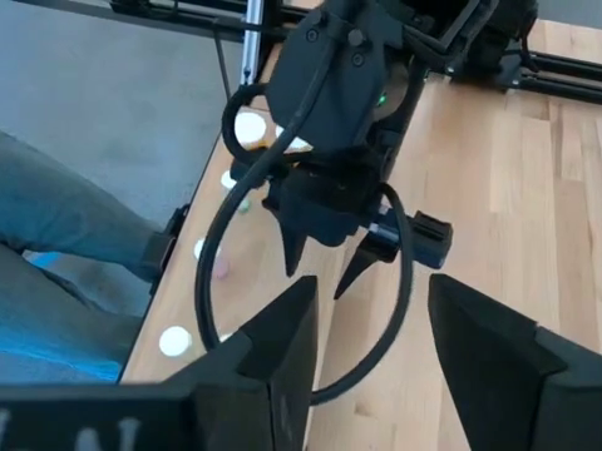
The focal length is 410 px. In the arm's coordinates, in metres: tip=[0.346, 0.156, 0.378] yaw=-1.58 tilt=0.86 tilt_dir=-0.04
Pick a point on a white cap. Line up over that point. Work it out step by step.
White cap: pixel (176, 338)
Spot straight below the gripper: (339, 407)
Offset right in the picture: about -0.153 m
Offset up in the picture: about 0.048 m
Picture right, in the arm's axes = (cos(yaw), sin(yaw)) = (cos(-1.58), sin(-1.58)) = (-0.009, -1.000)
Picture up, in the arm's axes = (-sin(yaw), cos(yaw)) = (1.000, -0.009)
Move = offset right * picture right + offset up * picture up = -0.153 * (-0.009, -1.000) + 0.048 * (1.000, -0.009) = (0.049, 0.153) m
New position = tip + move = (0.346, 0.156) + (0.049, 0.153) = (0.395, 0.309) m
Distance to move = sqrt(0.049^2 + 0.153^2) = 0.161 m
Lined up before the move (within 0.02 m)? 0.161 >= 0.02, so no
